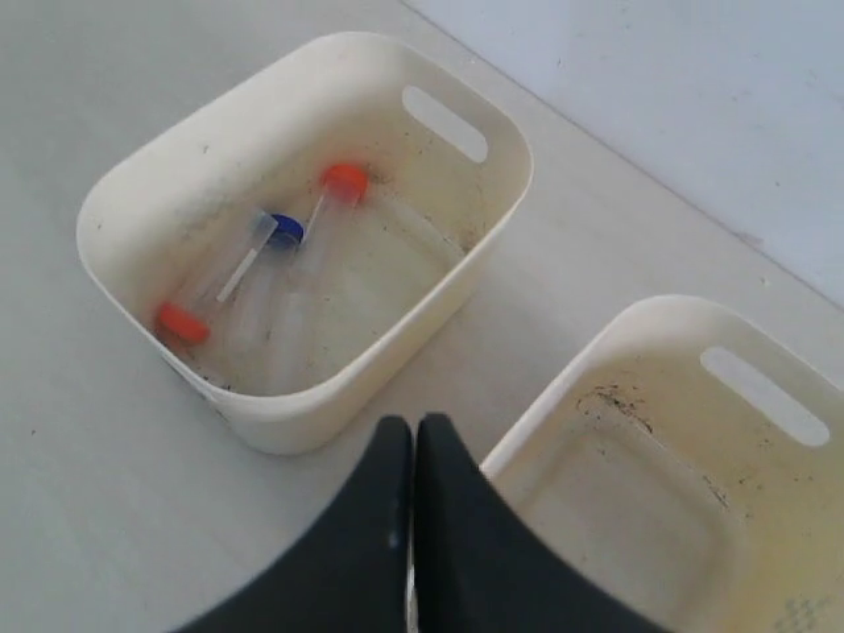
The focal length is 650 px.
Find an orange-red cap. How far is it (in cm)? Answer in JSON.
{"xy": [346, 178], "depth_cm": 52.2}
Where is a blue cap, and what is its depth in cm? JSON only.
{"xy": [284, 228], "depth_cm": 48.1}
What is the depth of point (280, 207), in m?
0.500
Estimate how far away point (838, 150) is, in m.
0.461
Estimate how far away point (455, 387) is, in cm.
46.4
